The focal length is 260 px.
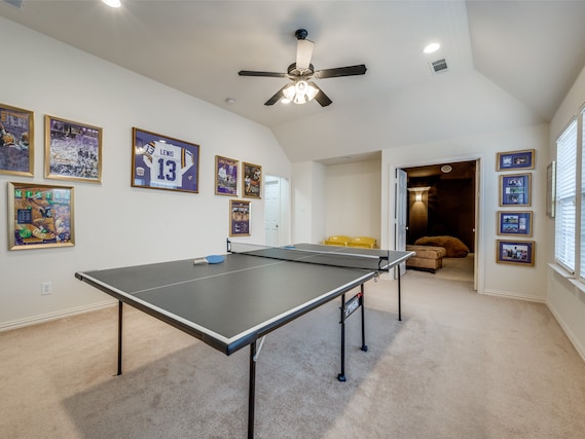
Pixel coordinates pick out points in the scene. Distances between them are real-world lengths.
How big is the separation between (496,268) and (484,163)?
1659 mm

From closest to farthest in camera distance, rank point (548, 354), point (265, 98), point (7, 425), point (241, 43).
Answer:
point (7, 425), point (548, 354), point (241, 43), point (265, 98)

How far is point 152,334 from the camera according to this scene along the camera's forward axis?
8.34 ft

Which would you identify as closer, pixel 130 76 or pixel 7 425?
pixel 7 425

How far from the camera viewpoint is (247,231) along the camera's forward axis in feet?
16.9

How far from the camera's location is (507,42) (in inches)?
105

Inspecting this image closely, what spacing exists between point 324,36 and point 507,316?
389 cm

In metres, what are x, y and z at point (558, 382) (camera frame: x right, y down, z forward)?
(1.92, 1.18, 1.99)

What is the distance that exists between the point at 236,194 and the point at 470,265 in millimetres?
6014

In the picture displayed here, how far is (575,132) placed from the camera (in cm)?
278

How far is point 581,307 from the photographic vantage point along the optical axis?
8.01ft

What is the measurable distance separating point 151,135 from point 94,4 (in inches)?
60.4

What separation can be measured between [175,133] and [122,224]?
1603 millimetres

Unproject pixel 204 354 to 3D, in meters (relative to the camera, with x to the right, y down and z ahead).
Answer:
(-0.78, 1.17, 2.20)

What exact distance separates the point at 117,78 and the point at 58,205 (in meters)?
1.80

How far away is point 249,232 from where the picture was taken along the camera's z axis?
5211 millimetres

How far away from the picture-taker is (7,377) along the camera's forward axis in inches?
70.4

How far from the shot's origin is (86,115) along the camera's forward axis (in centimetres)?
301

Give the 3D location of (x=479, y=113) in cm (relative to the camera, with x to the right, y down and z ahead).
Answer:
(277, -158, 403)

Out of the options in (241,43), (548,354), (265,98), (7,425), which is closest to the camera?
(7,425)

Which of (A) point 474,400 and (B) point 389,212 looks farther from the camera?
(B) point 389,212

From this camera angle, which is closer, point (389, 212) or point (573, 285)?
point (573, 285)

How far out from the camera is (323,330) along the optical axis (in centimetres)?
275
